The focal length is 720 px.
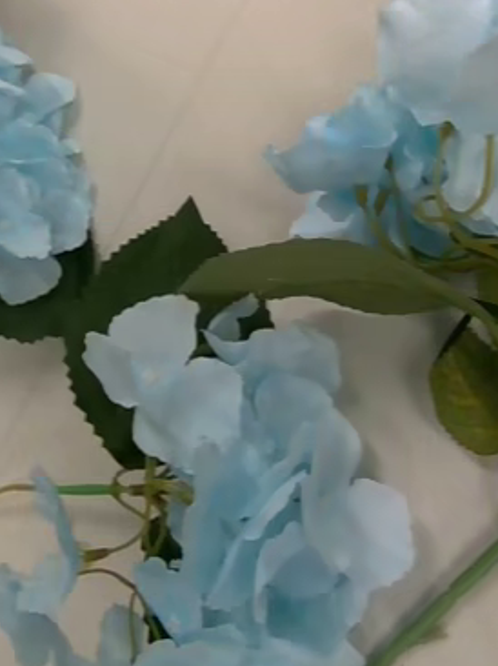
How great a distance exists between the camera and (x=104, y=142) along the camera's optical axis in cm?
36.8

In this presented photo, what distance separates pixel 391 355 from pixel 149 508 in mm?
107

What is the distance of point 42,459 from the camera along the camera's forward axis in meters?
0.38

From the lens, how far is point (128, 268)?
28.3cm

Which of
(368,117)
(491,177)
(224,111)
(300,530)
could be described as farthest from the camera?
(224,111)

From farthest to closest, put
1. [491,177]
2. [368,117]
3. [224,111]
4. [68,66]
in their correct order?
[68,66]
[224,111]
[368,117]
[491,177]

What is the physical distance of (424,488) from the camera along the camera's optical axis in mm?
273

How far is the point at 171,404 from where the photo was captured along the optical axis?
24.9 centimetres

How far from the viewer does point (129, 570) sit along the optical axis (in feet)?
1.14

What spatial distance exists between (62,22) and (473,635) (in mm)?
360

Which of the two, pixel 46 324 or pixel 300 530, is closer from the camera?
pixel 300 530

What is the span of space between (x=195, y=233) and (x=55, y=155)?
109 millimetres

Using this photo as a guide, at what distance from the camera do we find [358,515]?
0.26 metres

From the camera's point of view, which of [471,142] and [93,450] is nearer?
[471,142]

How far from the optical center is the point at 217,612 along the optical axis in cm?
24.4

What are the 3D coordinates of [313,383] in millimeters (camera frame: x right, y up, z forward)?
(24, -18, 273)

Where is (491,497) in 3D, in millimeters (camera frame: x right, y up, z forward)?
(86, -57, 260)

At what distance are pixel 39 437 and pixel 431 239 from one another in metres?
0.24

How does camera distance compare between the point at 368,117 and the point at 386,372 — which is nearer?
the point at 368,117

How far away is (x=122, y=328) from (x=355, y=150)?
0.343 feet

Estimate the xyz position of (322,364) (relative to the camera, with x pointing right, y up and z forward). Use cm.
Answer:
(2.8, -1.1, 27.2)

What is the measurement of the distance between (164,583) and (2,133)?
9.16 inches

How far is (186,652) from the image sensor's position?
0.24 meters
